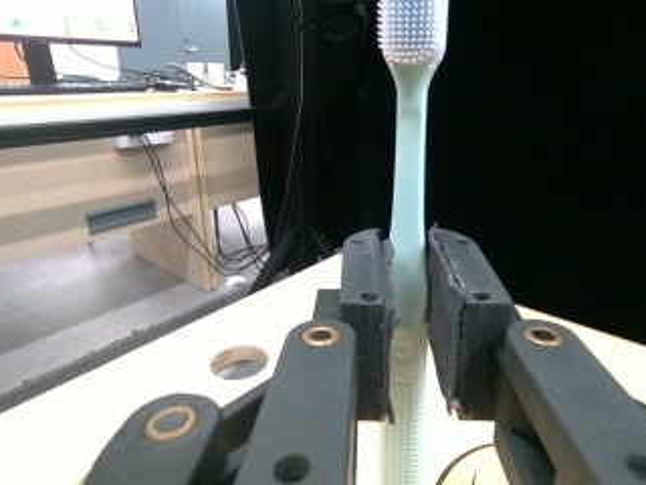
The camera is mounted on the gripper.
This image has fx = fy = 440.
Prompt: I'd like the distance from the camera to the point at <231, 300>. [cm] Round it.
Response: 159 centimetres

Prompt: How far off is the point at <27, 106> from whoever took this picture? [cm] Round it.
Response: 111 centimetres

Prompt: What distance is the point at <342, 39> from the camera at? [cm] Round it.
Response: 125 centimetres

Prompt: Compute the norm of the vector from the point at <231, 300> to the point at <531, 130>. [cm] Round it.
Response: 115 centimetres

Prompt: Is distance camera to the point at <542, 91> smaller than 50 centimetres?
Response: no

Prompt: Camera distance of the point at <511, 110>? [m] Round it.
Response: 0.81 metres

